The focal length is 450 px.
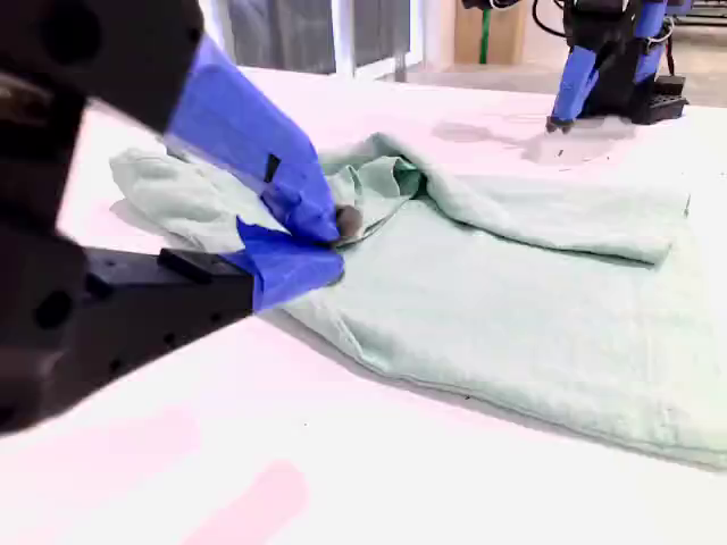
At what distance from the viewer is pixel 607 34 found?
0.10m
